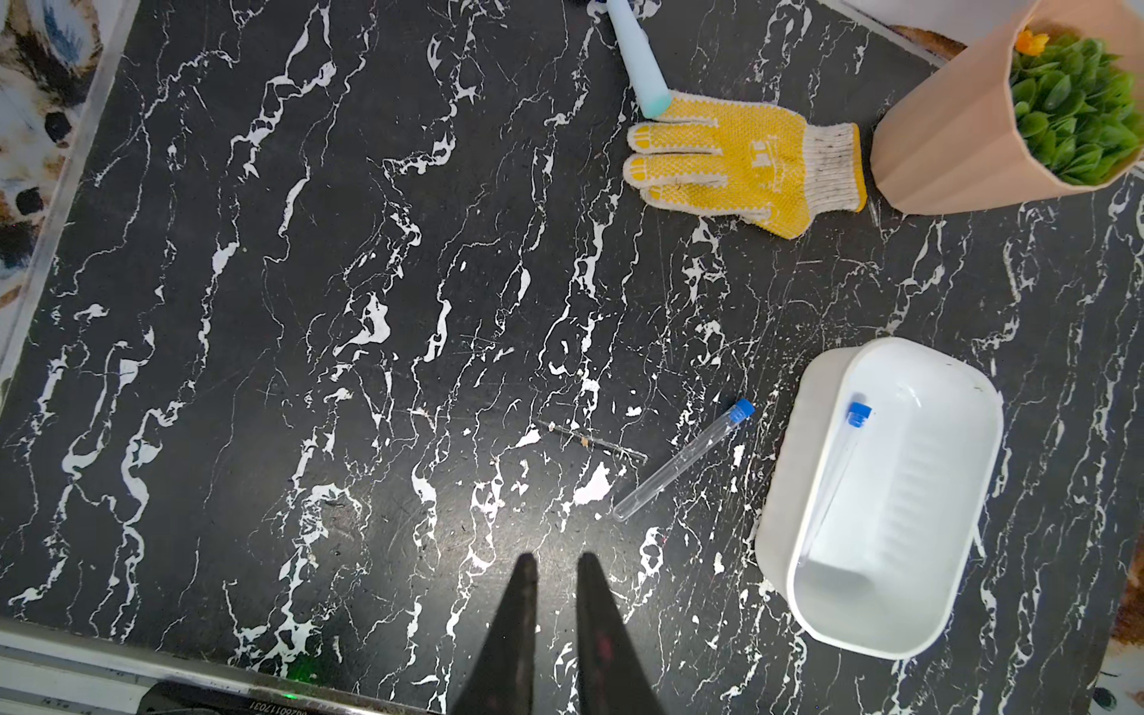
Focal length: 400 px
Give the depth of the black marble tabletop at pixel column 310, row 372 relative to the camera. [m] approximately 0.329 metres
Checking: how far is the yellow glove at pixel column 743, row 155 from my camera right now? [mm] approximately 365 millimetres
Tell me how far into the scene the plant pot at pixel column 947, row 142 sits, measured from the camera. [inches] approximately 12.4 inches
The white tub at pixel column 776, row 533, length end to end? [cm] approximately 24.8 centimetres
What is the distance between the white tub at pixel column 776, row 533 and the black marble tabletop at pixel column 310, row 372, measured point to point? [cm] approximately 42.0 centimetres
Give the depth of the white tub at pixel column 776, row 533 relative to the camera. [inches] approximately 13.9 inches
